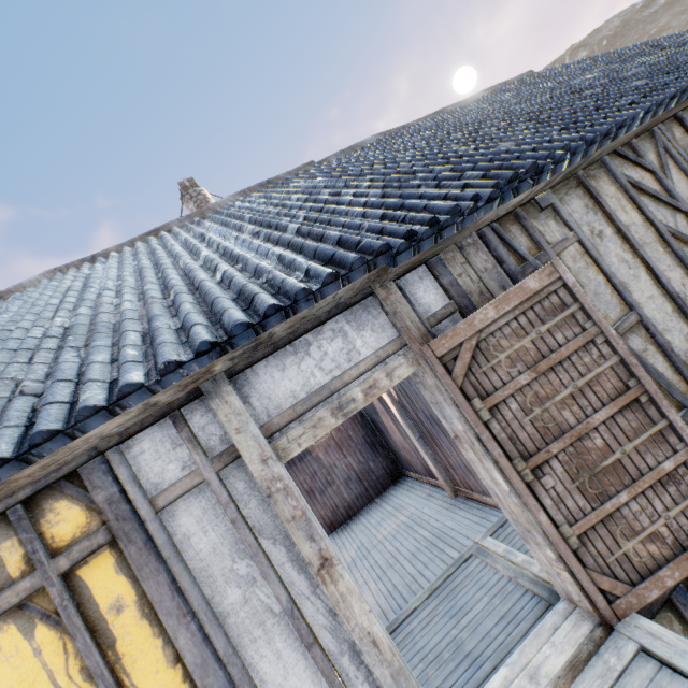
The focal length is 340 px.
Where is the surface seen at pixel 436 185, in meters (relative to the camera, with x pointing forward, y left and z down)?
(2.64, -0.71, -1.22)

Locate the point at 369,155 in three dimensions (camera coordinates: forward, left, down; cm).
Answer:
(538, -40, -295)

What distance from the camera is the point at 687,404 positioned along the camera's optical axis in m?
2.90

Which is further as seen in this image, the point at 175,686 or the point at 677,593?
the point at 677,593

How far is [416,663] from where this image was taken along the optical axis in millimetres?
3076

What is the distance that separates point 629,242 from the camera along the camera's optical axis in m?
3.23

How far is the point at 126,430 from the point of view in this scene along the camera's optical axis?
2055 mm

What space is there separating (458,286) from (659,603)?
2.63 meters

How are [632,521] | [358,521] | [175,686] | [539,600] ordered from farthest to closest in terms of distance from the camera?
1. [358,521]
2. [539,600]
3. [632,521]
4. [175,686]

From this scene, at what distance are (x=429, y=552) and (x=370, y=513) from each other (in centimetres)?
250

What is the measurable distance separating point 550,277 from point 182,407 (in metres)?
2.68

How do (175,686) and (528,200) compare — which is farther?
(528,200)

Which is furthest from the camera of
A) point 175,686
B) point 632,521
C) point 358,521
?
point 358,521

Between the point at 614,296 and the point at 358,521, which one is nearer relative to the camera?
the point at 614,296

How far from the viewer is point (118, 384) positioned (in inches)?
63.8

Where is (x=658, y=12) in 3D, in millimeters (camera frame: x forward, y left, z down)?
(65500, -59871, -63146)

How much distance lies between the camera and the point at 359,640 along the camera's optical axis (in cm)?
201

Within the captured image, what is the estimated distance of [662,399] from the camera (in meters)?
2.38

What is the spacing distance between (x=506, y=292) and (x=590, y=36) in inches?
4445

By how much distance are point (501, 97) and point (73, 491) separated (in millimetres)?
7911

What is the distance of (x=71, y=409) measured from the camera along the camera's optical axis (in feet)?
5.37

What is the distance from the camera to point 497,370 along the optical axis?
95.5 inches

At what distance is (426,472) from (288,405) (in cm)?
468
